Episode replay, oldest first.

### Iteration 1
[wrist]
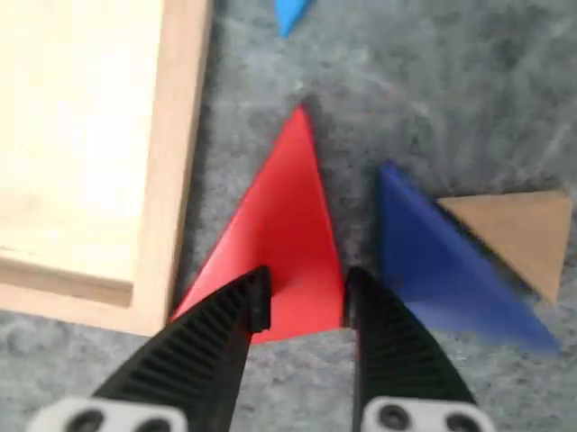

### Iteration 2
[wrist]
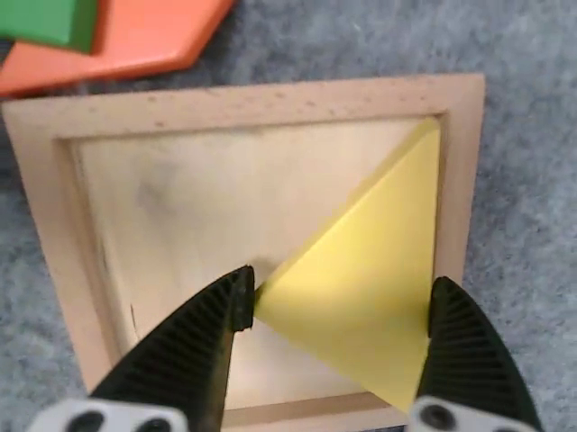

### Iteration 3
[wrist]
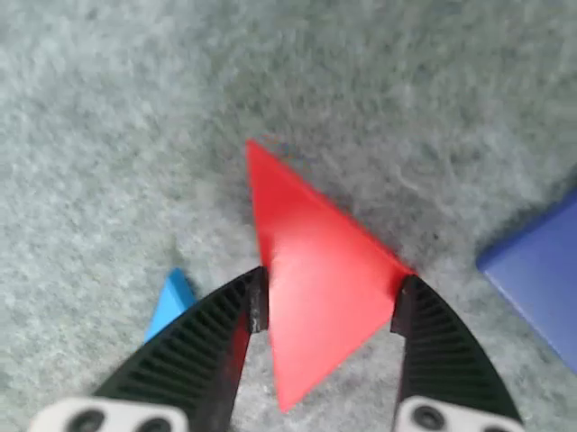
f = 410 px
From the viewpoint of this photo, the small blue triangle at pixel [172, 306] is 0.134 m away.
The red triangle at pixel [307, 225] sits 0.120 m from the camera.
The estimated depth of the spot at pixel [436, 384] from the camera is 0.082 m.
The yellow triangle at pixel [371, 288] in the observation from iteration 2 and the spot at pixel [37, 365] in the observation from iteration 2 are 0.113 m apart.
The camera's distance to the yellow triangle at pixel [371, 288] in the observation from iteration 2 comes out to 0.117 m.
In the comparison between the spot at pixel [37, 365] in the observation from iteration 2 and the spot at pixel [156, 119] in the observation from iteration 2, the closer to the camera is the spot at pixel [156, 119] in the observation from iteration 2.
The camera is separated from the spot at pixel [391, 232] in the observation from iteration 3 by 0.124 m.
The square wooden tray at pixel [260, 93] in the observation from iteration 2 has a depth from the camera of 0.109 m.
